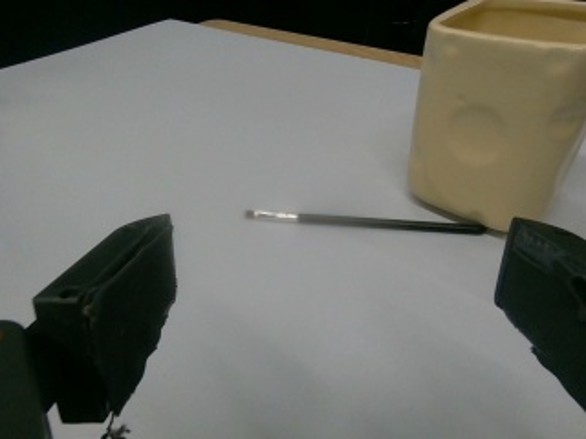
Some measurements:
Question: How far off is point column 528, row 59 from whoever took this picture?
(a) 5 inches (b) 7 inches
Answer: b

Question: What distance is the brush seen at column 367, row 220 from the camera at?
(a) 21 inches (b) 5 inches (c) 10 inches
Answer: c

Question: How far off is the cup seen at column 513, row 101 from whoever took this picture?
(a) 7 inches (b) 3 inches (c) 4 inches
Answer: a

